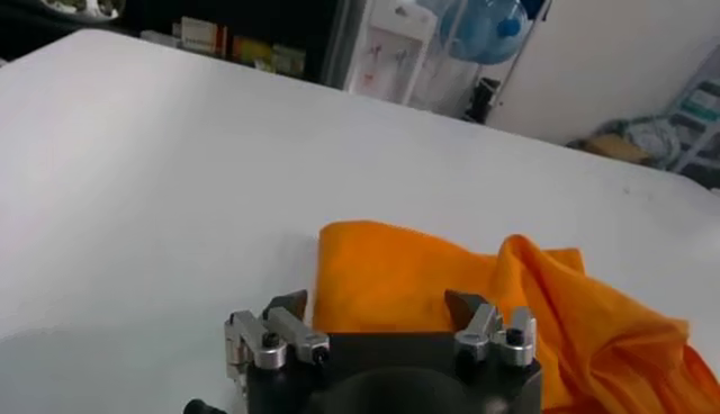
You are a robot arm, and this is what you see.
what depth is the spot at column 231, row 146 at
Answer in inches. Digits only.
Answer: 14.7
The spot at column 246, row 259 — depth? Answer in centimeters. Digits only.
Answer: 26.0
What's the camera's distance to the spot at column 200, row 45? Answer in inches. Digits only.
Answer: 60.8
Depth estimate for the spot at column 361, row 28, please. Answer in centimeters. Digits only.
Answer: 137.7
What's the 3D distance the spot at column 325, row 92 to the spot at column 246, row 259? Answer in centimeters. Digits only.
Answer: 38.0
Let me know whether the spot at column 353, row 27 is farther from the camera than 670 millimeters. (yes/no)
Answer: yes
